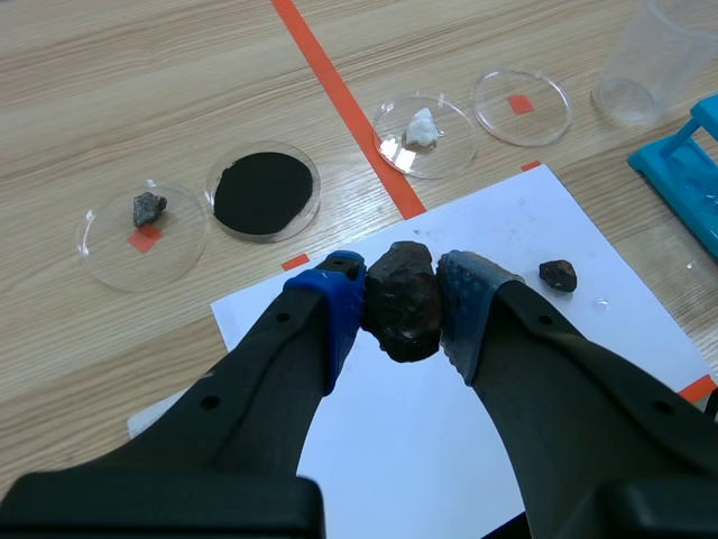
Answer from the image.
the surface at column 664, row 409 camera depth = 2.9 in
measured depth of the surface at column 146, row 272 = 12.2 in
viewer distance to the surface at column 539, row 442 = 3.7 in
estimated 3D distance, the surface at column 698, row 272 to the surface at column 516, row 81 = 8.8 in
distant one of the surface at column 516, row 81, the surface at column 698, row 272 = the surface at column 516, row 81
